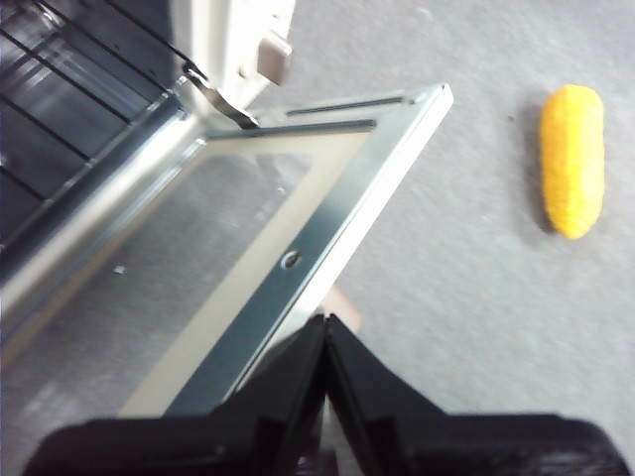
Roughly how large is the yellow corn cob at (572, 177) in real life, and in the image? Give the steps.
Actual span ≈ 13.0 cm
Edge pixels: (570, 84), (574, 239)
Apparent span = √((574 − 570)² + (239 − 84)²) = 155 px
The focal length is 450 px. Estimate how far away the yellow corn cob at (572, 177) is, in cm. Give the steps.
Distance = focal length × actual span / apparent span = 450 × 13.0 / 155 = 37.7 cm
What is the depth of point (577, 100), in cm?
36.3
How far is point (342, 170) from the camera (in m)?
0.160
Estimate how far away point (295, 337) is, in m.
0.117
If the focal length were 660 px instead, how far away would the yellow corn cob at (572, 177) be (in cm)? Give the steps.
Distance = focal length × actual span / apparent span = 660 × 13.0 / 155 = 55.4 cm
